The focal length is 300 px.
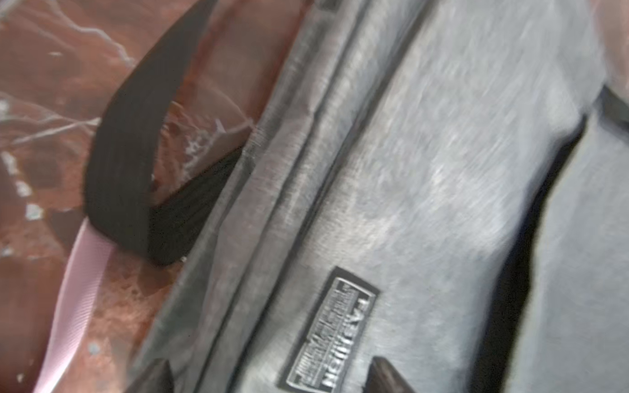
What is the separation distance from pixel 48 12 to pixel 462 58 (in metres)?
0.174

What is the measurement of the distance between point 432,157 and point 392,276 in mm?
49

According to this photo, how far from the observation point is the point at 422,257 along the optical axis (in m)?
0.140

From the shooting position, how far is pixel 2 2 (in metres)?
0.106

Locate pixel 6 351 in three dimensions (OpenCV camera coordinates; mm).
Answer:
(-121, 57, 102)

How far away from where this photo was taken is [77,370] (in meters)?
0.114

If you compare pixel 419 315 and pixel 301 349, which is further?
pixel 419 315

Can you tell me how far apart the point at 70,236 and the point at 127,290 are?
0.032m

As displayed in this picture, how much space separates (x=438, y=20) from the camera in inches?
5.05

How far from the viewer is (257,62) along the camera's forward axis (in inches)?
6.14

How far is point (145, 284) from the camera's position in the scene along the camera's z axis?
0.127 meters

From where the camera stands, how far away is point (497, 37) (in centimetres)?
14.7

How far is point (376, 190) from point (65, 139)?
0.430 ft

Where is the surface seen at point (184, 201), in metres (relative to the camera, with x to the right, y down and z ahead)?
(-0.061, 0.002, 0.135)

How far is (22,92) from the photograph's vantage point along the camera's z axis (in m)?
0.108

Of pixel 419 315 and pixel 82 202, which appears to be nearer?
pixel 82 202

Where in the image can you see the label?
(330, 336)
